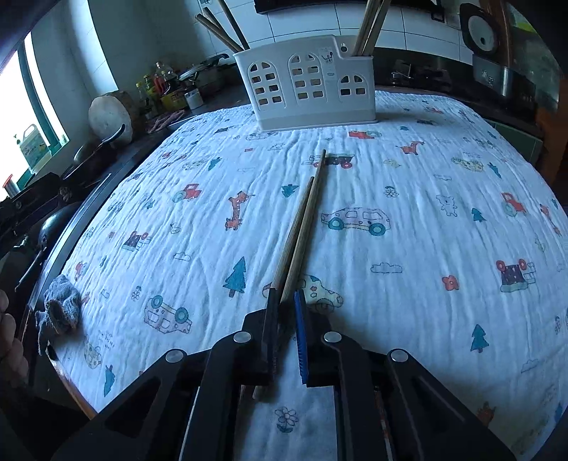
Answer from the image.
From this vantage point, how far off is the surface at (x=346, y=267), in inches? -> 5.5 in
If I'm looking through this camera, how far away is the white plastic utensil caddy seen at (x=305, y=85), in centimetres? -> 24.8 cm
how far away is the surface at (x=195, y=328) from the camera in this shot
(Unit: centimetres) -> 13.6 cm
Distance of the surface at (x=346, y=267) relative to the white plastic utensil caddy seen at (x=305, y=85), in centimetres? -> 26.0 cm
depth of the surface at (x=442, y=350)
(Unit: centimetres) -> 8.9 cm
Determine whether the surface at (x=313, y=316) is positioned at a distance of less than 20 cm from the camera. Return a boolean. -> True
